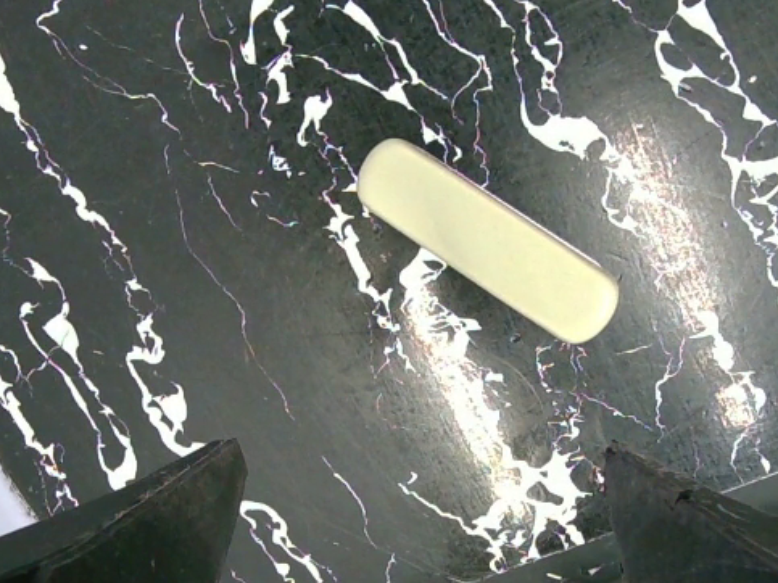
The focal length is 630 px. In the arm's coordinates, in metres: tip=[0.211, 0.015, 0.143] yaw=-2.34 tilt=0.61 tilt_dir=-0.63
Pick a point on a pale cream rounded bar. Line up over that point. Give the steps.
Pale cream rounded bar: at (437, 208)
Spot straight below the gripper: (451, 342)
Error right in the image ≈ -0.004 m
Error up in the image ≈ 0.057 m
Image right, in the arm's axes = (cos(yaw), sin(yaw)) = (cos(-2.34), sin(-2.34)) = (-0.696, -0.718)
Image up, in the arm's axes = (-sin(yaw), cos(yaw)) = (0.718, -0.696)
Move = error right × image right + error up × image up = -0.004 × (-0.696, -0.718) + 0.057 × (0.718, -0.696) = (0.044, -0.037) m
New position = tip + move = (0.211, 0.015) + (0.044, -0.037) = (0.255, -0.022) m
Length of the move = √(0.044² + (-0.037)²) = 0.057 m
Lined up before the move (within 0.02 m)? 0.057 ≥ 0.02, so no
